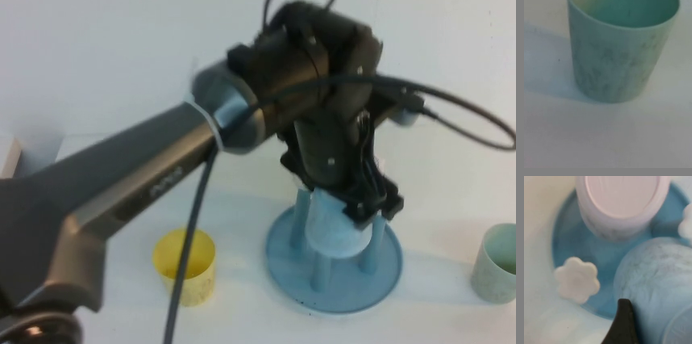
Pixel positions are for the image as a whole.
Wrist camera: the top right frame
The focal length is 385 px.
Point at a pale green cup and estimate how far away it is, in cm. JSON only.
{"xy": [619, 32], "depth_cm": 24.0}
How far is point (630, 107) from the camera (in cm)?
30.9
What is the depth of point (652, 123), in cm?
30.1
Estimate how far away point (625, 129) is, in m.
0.292
